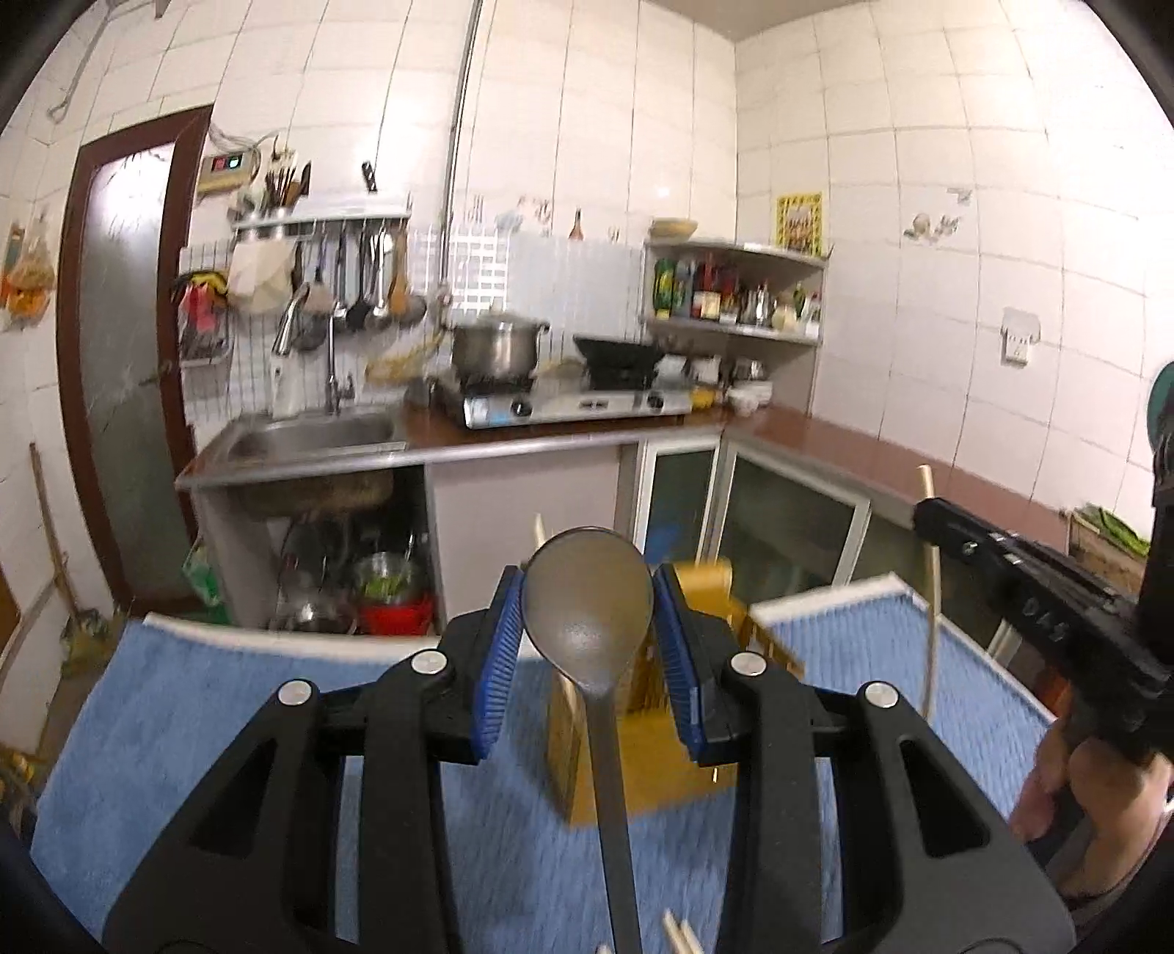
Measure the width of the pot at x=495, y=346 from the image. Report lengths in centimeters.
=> 23.5 cm
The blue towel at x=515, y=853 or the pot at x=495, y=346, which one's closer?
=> The blue towel
